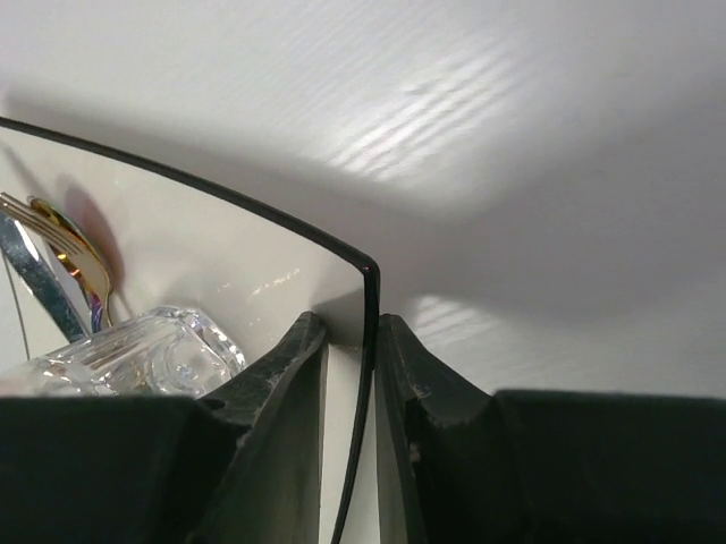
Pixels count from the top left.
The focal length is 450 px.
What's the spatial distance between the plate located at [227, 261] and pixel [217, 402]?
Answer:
10.6 centimetres.
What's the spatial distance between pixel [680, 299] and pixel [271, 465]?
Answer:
12.3 centimetres.
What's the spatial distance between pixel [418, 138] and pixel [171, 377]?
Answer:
14.2 centimetres.
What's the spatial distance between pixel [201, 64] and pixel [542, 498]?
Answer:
16.9 centimetres.
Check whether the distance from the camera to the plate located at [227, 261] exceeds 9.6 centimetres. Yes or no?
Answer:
Yes.
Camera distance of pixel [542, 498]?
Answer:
3.2 centimetres.
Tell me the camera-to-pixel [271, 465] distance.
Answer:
6.6 centimetres.
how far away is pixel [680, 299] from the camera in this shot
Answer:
12.6 centimetres.
